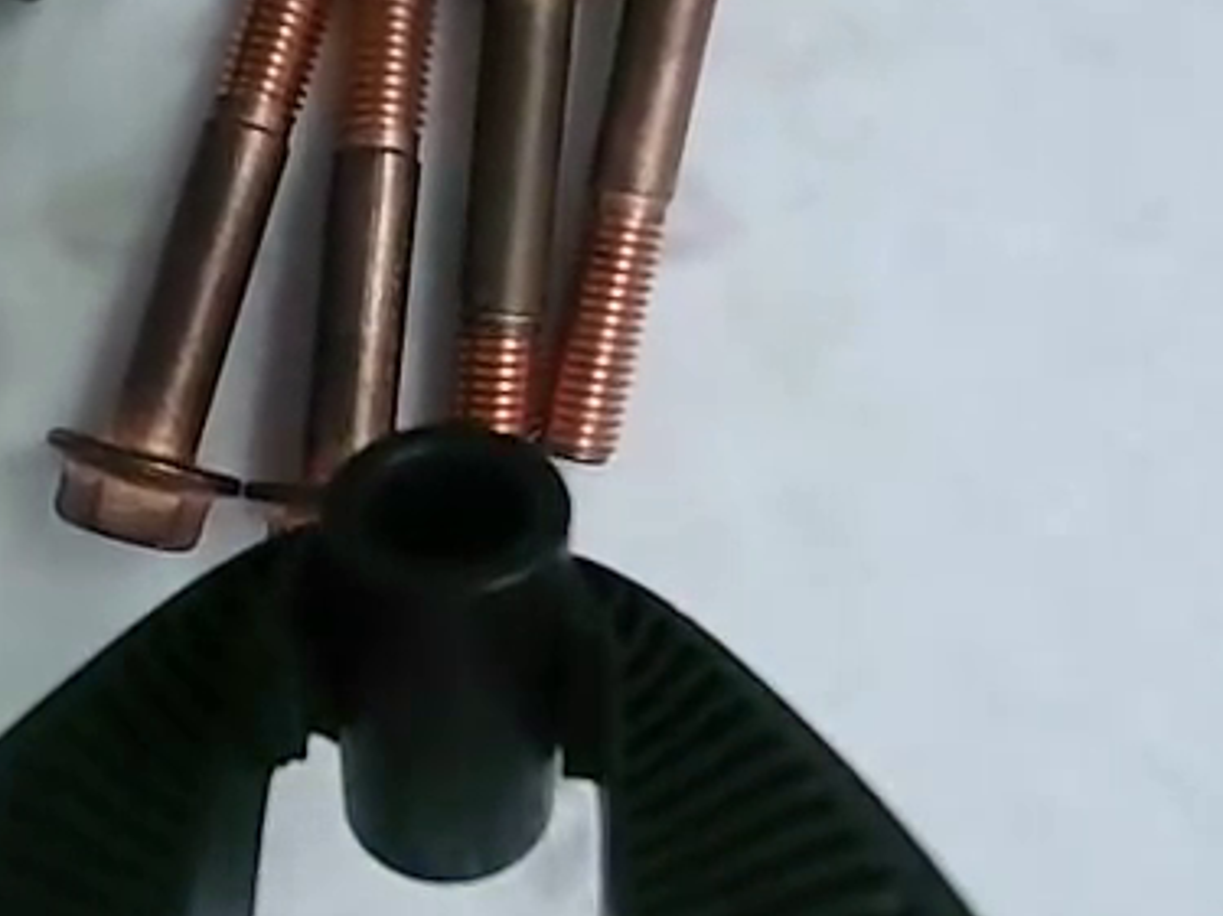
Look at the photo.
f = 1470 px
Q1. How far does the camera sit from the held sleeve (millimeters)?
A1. 121 millimeters

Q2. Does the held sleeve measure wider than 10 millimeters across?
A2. yes

